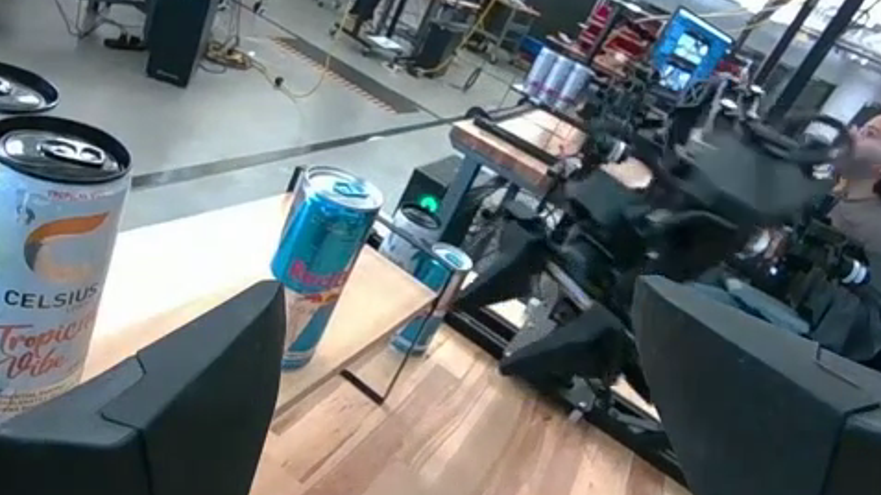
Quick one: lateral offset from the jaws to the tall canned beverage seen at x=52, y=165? Left: 5.7 in.
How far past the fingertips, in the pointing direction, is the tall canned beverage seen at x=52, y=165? Roughly 4.9 in.
